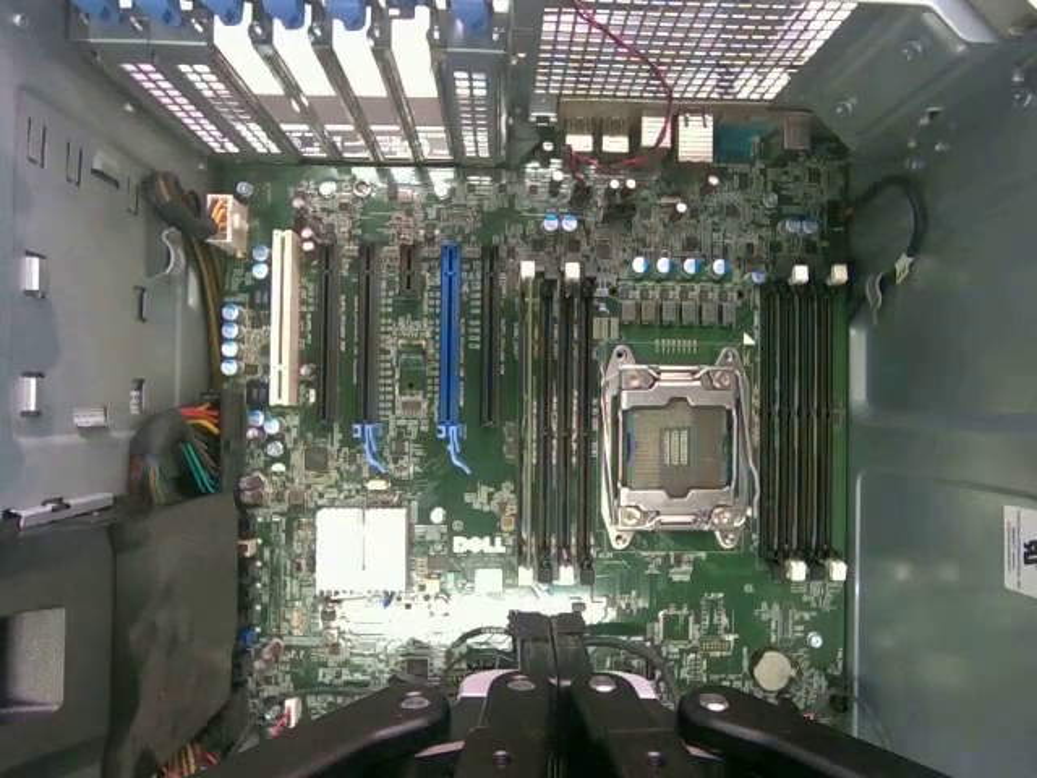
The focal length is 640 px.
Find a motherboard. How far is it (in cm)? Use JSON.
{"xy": [545, 388], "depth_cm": 32.6}
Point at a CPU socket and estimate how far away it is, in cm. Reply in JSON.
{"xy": [678, 470], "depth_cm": 32.6}
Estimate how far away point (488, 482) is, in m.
0.326
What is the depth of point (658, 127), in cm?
30.4
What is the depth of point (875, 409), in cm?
31.4
